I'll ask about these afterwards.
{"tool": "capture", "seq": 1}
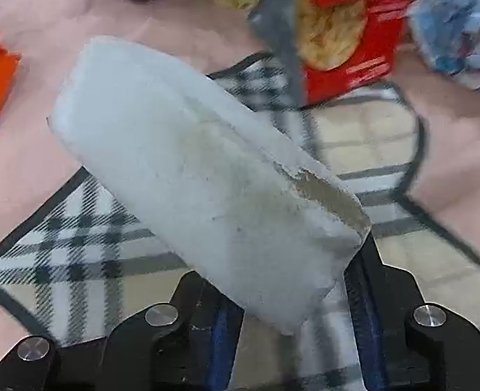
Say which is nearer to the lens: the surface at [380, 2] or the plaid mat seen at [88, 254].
plaid mat seen at [88, 254]
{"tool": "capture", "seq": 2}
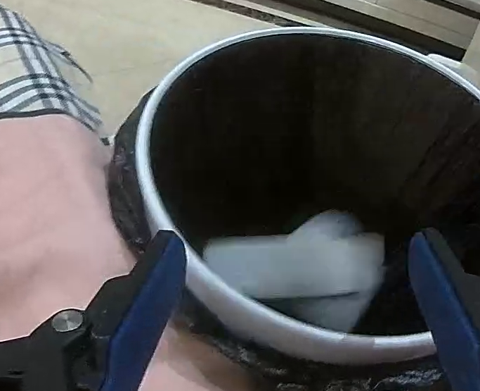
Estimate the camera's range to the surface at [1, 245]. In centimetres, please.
17.9
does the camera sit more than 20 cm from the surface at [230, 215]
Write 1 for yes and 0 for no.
1
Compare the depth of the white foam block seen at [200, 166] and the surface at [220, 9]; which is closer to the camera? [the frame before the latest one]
white foam block seen at [200, 166]
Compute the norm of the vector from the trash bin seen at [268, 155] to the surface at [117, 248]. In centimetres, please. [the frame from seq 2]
15.7
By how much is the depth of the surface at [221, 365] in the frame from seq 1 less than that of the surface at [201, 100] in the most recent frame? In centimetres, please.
15.9
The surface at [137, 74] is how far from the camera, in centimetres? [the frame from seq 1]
8.2
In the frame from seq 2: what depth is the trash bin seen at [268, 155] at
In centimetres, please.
30.8
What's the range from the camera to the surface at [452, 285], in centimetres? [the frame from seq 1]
13.8
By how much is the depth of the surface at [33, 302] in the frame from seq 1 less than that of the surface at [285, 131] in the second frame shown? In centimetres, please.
17.2
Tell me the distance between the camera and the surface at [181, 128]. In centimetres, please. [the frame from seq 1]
8.1
